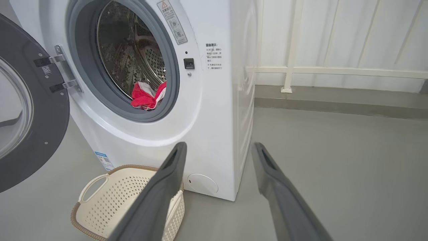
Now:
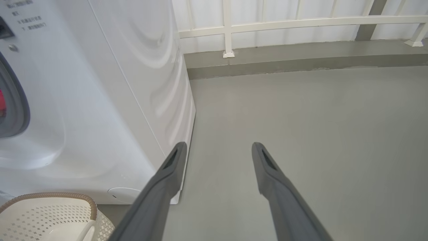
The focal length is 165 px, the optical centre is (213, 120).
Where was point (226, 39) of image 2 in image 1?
[286, 77]
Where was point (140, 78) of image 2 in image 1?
[241, 100]
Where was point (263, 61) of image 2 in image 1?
[320, 100]
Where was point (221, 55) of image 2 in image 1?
[279, 90]
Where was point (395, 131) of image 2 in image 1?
out of view
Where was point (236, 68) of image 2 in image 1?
[292, 102]
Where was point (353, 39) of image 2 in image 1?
[417, 92]
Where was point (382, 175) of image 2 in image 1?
out of view
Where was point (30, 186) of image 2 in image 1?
[134, 160]
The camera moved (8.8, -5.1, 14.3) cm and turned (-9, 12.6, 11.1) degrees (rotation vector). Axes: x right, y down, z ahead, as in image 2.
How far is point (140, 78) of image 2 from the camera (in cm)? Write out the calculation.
Match in image 1: (241, 100)
Lens distortion: small
Corrected for the turn = (241, 100) rotated by (9, -12.6, -11.1) degrees = (198, 72)
Shift in x = 198 - 140 = 58 px
Pixels from centre = 198 - 213 = -15 px
Depth = (focal length * move right - pixels from centre * move ahead) / shift = (165 * 8.8 - (-15) * 14.3) / 58 = (1452 - (-214.5)) / 58 = 1666.5 / 58 = 28.7 cm
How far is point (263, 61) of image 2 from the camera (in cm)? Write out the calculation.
Match in image 1: (320, 100)
Lens distortion: small
Corrected for the turn = (320, 100) rotated by (9, -12.6, -11.1) degrees = (270, 61)
Shift in x = 270 - 263 = 7 px, too small to triangulate
Depth by eye ≈ 91.8 cm
